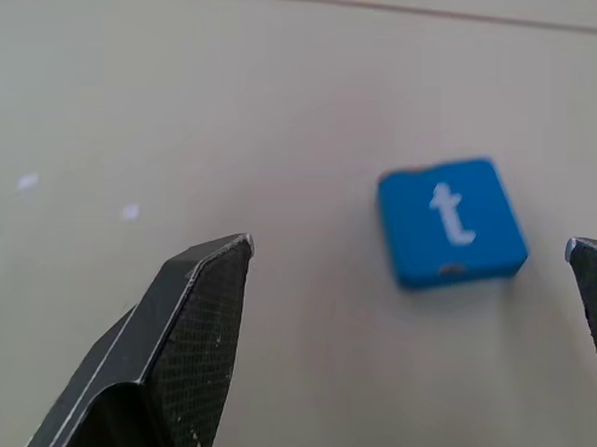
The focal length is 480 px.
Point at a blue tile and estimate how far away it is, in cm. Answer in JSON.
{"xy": [451, 230], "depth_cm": 10.5}
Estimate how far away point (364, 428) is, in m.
0.084
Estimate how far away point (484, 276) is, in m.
0.103
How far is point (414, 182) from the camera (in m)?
0.112
